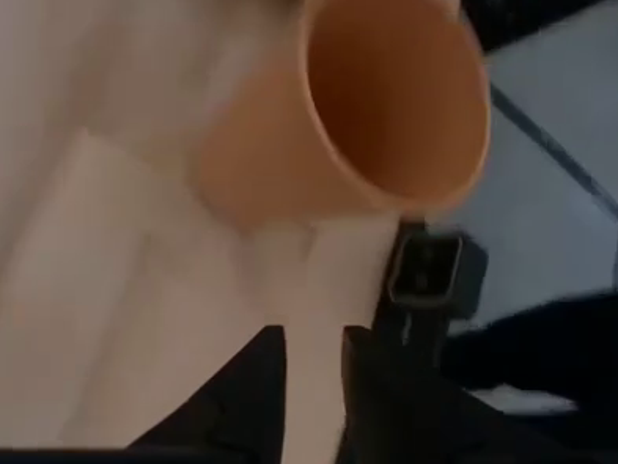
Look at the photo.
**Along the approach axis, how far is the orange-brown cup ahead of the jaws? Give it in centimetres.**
The orange-brown cup: 14.0 centimetres.

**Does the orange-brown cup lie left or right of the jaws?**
Looks like right.

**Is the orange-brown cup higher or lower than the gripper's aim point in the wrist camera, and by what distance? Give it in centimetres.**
Target offset 3.3 centimetres up.

